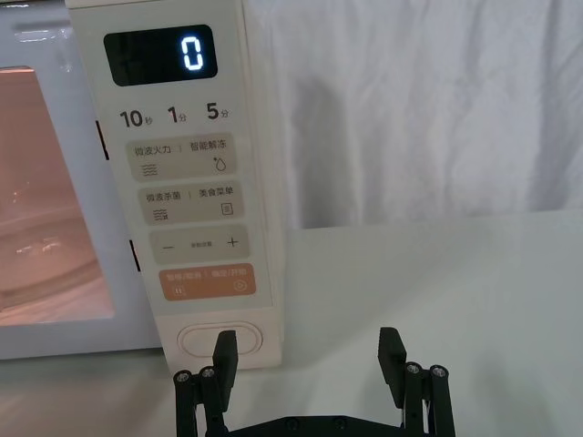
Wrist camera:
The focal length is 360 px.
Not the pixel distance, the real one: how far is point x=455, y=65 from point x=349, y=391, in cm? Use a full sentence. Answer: In the real scene, point x=455, y=65 and point x=349, y=391 are separated by 44.8 cm, point to point.
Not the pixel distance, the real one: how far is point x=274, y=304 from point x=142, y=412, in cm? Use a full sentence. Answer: In the real scene, point x=274, y=304 and point x=142, y=412 are separated by 11.9 cm, point to point.
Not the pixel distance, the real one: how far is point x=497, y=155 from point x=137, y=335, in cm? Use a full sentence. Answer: In the real scene, point x=497, y=155 and point x=137, y=335 are separated by 53.6 cm, point to point.
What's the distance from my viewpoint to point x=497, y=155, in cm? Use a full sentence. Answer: Point x=497, y=155 lies at roughly 53.4 cm from the camera.
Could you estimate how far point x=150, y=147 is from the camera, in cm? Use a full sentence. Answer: The estimated depth of point x=150, y=147 from the camera is 19.0 cm.
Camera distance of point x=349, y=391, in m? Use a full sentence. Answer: In this image, the depth of point x=349, y=391 is roughly 0.248 m.
